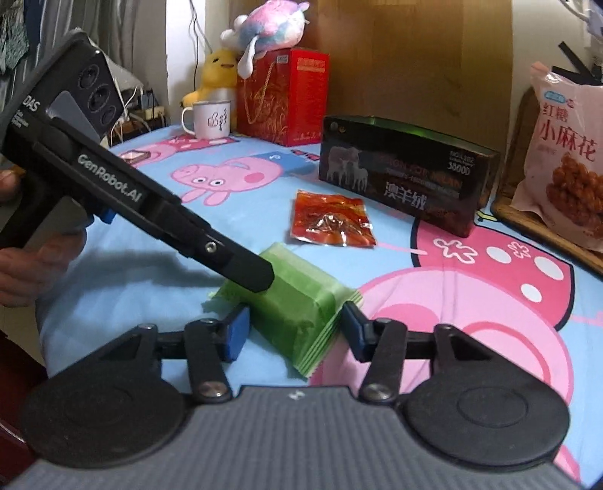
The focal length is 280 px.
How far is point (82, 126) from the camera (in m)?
0.137
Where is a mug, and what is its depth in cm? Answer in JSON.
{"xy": [209, 118], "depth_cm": 54.9}
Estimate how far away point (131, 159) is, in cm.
45.5
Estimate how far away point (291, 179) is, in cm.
35.8
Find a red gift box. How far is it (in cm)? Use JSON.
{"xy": [286, 94], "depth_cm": 47.2}
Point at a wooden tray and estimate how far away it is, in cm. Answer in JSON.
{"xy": [527, 222], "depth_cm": 26.4}
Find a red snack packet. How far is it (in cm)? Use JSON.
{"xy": [332, 222], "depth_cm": 24.5}
